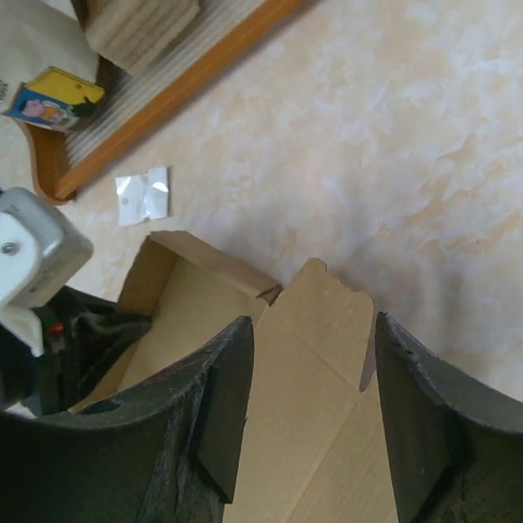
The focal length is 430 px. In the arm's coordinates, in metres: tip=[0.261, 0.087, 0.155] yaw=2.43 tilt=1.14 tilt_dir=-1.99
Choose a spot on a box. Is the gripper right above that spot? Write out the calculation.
Box: at (315, 463)
Spot straight below the gripper: (435, 332)
Offset right in the image ≈ -0.080 m
Offset up in the image ≈ -0.085 m
Image right, in the arm's axes = (cos(yaw), sin(yaw)) = (cos(2.43), sin(2.43)) = (-0.757, 0.653)
Image up, in the arm's axes = (-sin(yaw), cos(yaw)) = (-0.653, -0.757)
Move = offset right × image right + offset up × image up = -0.080 × (-0.757, 0.653) + (-0.085) × (-0.653, -0.757) = (0.116, 0.012) m
Goal = tip + move = (0.261, 0.087) + (0.116, 0.012) = (0.377, 0.099) m
Length of the move = √(0.116² + 0.012²) = 0.117 m
Lined up (within 0.02 m)? 0.117 ≥ 0.02, so no
